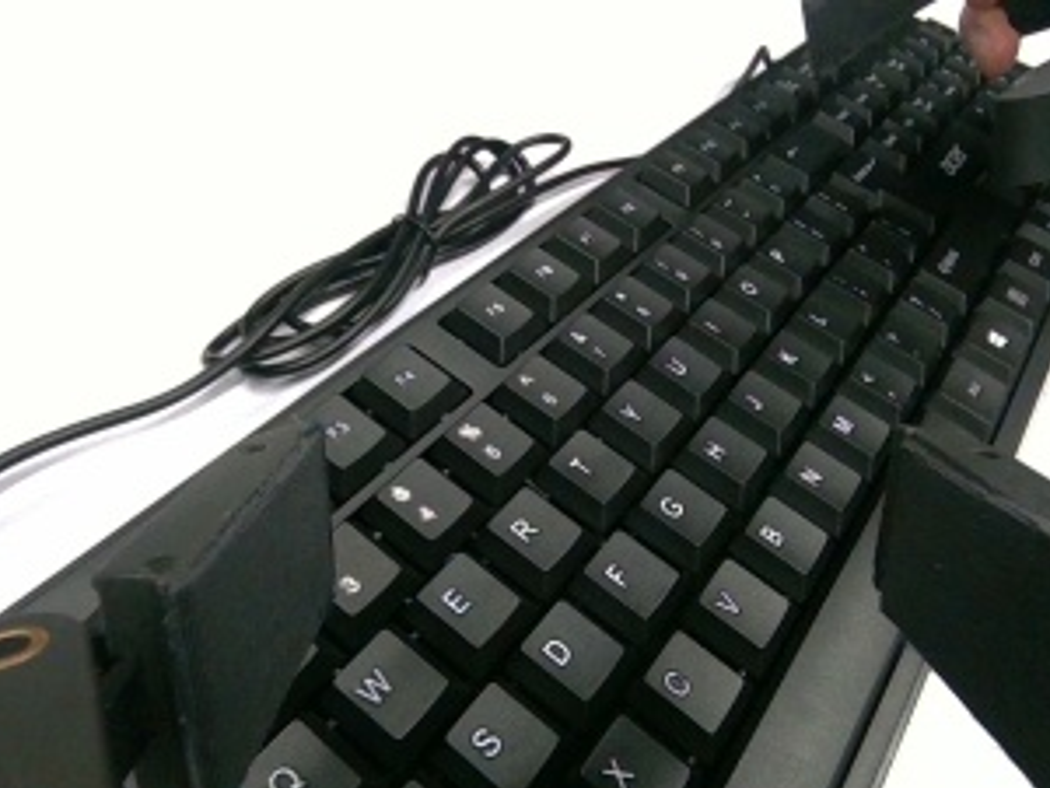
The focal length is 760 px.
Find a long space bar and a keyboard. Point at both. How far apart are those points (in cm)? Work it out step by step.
Long space bar: at (803, 744), depth ≈ 12.7 cm
Keyboard: at (614, 663), depth ≈ 12.9 cm
Difference across the image ≈ 3.4 cm
Depth difference = 12.9 - 12.7 = 0.2 cm
Straight-line distance = √(difference across the image² + depth difference²) = √(3.4² + 0.2²) = 3.4 cm
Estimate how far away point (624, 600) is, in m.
0.14
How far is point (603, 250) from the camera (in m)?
0.19
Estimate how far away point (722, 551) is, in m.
0.15
